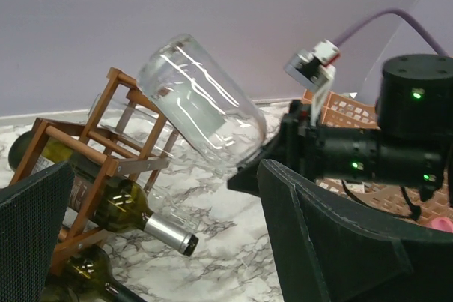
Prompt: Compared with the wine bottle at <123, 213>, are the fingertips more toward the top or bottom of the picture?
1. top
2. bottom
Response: 1

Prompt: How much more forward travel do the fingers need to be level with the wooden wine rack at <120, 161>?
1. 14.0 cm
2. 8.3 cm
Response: 1

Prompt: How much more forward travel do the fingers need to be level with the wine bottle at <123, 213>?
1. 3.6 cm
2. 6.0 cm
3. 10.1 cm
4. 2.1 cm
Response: 3

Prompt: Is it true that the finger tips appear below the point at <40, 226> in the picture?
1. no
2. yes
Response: 1

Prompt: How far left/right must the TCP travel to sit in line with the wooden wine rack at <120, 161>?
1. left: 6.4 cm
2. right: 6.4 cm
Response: 1

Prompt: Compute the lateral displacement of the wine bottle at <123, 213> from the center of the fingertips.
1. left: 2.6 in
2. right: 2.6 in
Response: 1

